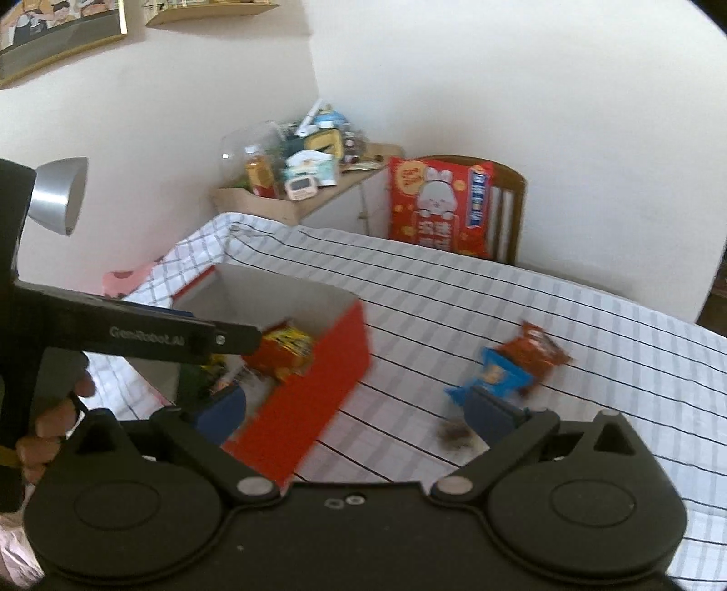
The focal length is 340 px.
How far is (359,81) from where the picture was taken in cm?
105.3

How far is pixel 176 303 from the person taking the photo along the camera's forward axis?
1.478 feet

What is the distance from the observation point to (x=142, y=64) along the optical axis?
22.86 inches

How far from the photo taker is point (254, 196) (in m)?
0.825

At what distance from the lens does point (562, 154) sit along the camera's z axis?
2.766 ft

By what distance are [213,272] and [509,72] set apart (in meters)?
1.008

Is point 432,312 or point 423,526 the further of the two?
point 432,312

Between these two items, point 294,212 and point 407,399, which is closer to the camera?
point 407,399

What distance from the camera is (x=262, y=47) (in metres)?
0.869

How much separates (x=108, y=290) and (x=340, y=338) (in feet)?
2.195

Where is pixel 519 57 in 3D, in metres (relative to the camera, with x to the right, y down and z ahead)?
(0.493, -0.771, 0.722)

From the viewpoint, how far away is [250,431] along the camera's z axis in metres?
0.260

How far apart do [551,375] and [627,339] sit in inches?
6.21

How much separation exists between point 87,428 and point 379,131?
131.0 cm

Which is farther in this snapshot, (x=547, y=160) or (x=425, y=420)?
(x=547, y=160)

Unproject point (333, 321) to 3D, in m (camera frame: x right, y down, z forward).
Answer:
(-0.029, 0.013, 0.422)

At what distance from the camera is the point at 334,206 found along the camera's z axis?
0.908m
